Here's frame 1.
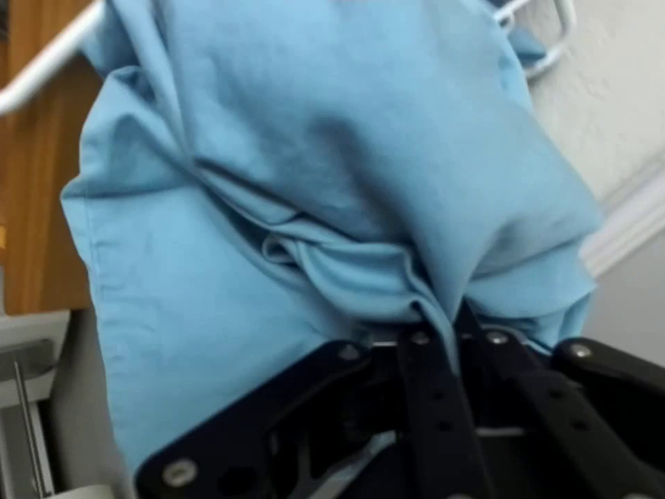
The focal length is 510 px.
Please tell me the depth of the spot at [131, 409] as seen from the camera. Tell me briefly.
It's roughly 127 millimeters from the lens.
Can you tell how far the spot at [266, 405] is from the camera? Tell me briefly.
The spot at [266, 405] sits about 102 millimeters away.
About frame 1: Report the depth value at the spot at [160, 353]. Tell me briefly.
Approximately 132 millimeters.
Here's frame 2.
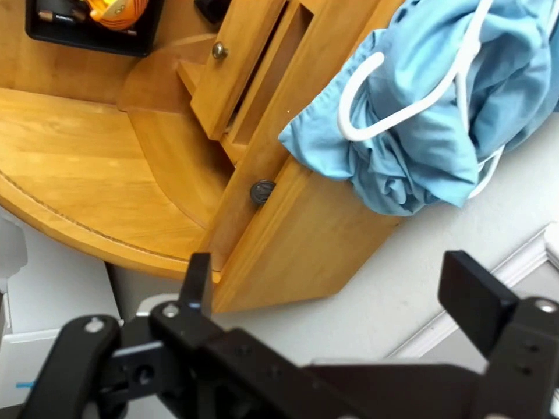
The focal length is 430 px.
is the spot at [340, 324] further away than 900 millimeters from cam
Nope
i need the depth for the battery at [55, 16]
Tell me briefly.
Roughly 574 millimeters.
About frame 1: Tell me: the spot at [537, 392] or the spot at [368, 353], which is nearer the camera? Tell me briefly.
That would be the spot at [537, 392].
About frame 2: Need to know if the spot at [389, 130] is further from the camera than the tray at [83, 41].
Nope
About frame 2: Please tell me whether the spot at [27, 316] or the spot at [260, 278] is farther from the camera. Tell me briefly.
The spot at [27, 316], by depth.
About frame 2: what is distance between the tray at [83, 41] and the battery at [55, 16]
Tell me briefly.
About 46 millimeters apart.
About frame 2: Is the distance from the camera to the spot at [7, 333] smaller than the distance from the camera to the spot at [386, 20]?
Nope
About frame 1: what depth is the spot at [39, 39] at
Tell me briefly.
Its depth is about 199 millimeters.
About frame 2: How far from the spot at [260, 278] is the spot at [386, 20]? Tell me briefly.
Just about 313 millimeters.
